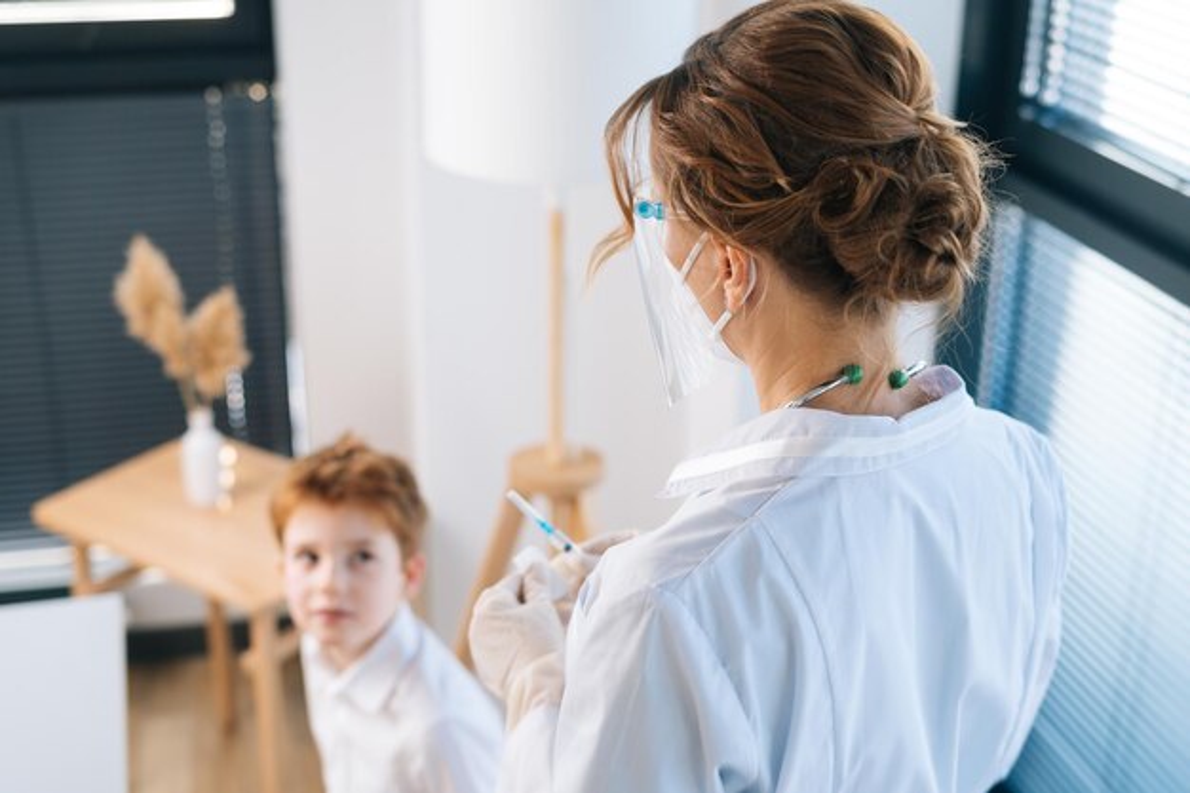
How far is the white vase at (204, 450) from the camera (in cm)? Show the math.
Edges: (204, 406), (198, 506)
True span: about 18.9 cm
Span in pixels = sqrt((204 - 198)^2 + (506 - 406)^2) = 100 px
Focal length: about 1530 px
Distance = focal length * true span / span in pixels = 1530 * 18.9 / 100 = 289.2 cm
